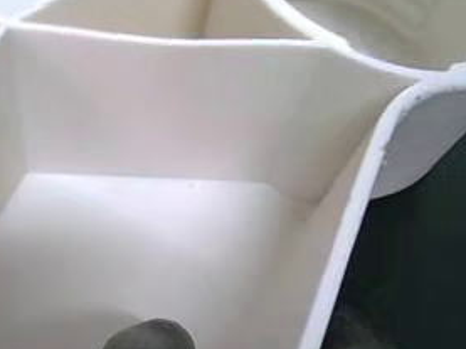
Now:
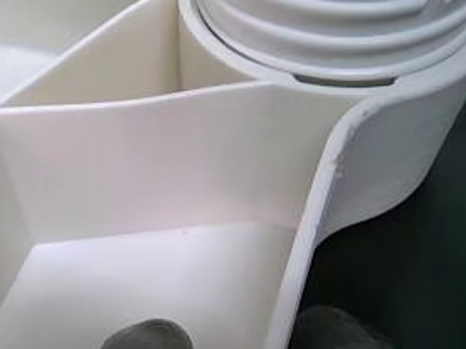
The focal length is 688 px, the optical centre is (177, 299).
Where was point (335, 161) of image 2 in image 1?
moved
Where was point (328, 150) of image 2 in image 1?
moved
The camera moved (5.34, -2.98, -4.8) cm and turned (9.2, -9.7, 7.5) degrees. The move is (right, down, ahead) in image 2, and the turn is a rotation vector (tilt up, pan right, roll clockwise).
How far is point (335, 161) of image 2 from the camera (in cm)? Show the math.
Match in image 1: it moved, so can't triangulate
Depth ≈ 11.4 cm
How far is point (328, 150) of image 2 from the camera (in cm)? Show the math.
Match in image 1: it moved, so can't triangulate
Depth ≈ 11.5 cm
